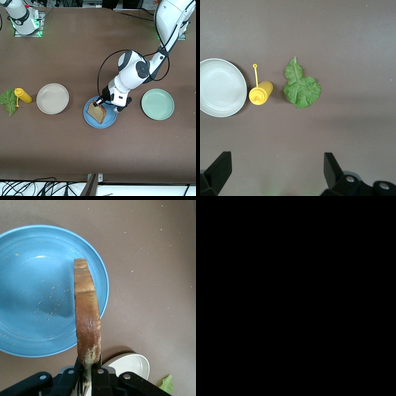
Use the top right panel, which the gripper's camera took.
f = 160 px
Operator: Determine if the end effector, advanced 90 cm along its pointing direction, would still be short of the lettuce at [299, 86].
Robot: no
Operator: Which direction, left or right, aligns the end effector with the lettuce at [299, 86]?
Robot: right
